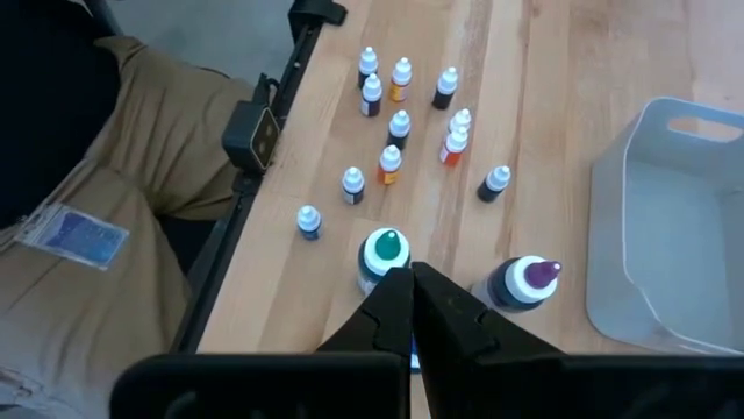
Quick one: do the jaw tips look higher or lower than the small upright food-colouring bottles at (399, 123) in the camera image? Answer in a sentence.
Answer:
The jaw tips are lower in the camera image.
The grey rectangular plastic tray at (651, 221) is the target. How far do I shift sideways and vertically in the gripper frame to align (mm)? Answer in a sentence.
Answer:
The alignment correction needed for the grey rectangular plastic tray at (651, 221) in gripper coordinates is 249mm to the right and 76mm down.
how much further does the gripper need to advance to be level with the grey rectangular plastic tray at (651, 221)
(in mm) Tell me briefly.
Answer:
230mm forward.
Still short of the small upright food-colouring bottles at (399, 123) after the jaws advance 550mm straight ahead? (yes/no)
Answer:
No
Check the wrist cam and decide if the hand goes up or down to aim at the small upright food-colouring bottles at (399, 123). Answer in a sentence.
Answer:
Go up to aim at the small upright food-colouring bottles at (399, 123).
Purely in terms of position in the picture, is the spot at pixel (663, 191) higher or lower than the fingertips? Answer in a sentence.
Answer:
In the picture, the spot at pixel (663, 191) appears higher than the fingertips.
